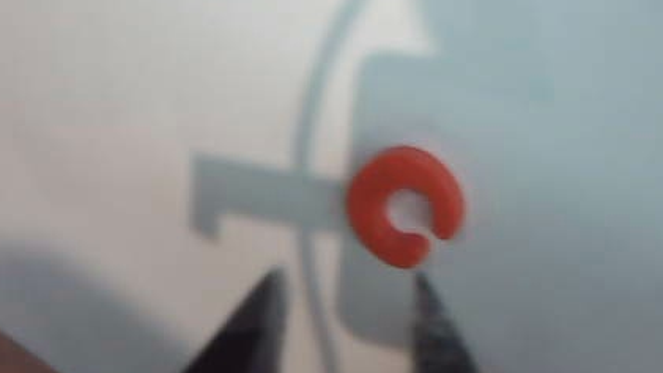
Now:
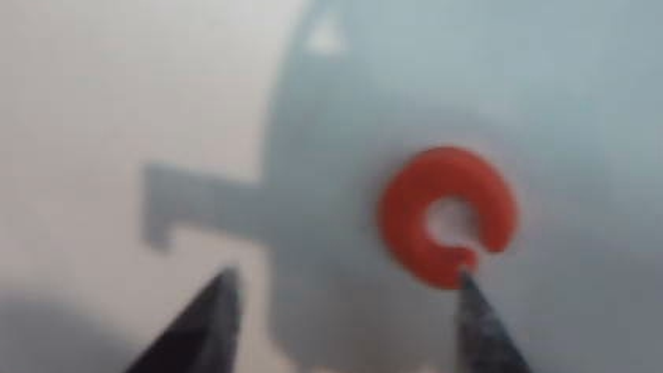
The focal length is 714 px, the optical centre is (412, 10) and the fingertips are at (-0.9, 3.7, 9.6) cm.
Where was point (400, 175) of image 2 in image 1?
[367, 167]
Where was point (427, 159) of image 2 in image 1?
[391, 156]
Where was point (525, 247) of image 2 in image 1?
[468, 237]
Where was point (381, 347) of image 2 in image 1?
[343, 312]
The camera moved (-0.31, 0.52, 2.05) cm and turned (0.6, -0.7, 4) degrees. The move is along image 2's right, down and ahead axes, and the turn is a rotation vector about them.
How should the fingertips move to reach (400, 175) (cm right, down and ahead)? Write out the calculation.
Match in image 1: (367, 167)
Lens distortion: small
Without the rotation = (367, 167) rotated by (-0.6, 0.7, -4) degrees = (387, 177)
Disparity in x = 387 - 400 = -13 px
Pixels from centre = 387 - 412 = -25 px
Depth = (focal length · move right - pixels from centre · move ahead) / disparity = (714 · (-0.31) - (-25) · 2.05) / (-13) = (-221.34 - (-51.25)) / (-13) = -170.09 / (-13) = 13.1 cm
Right of the camera = (x - centre x) · depth / focal length = (400 - 412) · 13.1 / 714 = -0.2 cm
Down from the camera = (y - centre y) · depth / focal length = (175 - 10) · 13.1 / 714 = 3.0 cm
From the fingertips = (right, down, depth) - fingertips = (-0.2, 3.0, 13.1) - (-0.9, 3.7, 9.6) = (0.7, -0.7, 3.5) cm
Between the fingers? no
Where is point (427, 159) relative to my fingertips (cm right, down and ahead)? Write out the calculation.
Match in image 1: (391, 156)
Lens distortion: small
Without the rotation = (391, 156) rotated by (-0.6, 0.7, -4) degrees = (410, 165)
Disparity in x = 410 - 427 = -17 px
Pixels from centre = 410 - 412 = -2 px
Depth = (focal length · move right - pixels from centre · move ahead) / disparity = (714 · (-0.31) - (-2) · 2.05) / (-17) = (-221.34 - (-4.1)) / (-17) = -217.24 / (-17) = 12.8 cm
Right of the camera = (x - centre x) · depth / focal length = (427 - 412) · 12.8 / 714 = 0.3 cm
Down from the camera = (y - centre y) · depth / focal length = (159 - 10) · 12.8 / 714 = 2.7 cm
From the fingertips = (right, down, depth) - fingertips = (0.3, 2.7, 12.8) - (-0.9, 3.7, 9.6) = (1.2, -1.0, 3.2) cm
Between the fingers? no
